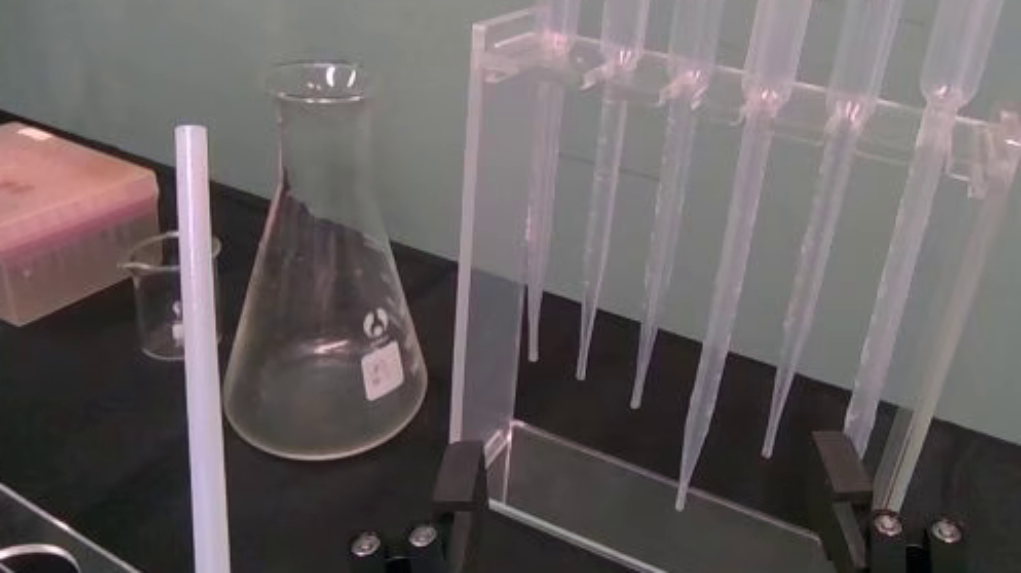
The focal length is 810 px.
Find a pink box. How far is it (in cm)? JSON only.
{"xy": [44, 216], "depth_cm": 37.9}
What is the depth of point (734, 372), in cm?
40.8
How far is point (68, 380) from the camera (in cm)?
35.1
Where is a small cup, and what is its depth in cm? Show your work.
Pixel: (153, 259)
Edges: (149, 240), (156, 359)
Apparent size = √((156 - 149)² + (359 - 240)²) = 119 px
Real size ≈ 5.5 cm
Distance = focal length × real size / apparent size = 810 × 5.5 / 119 = 37.4 cm
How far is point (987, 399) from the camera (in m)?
0.647
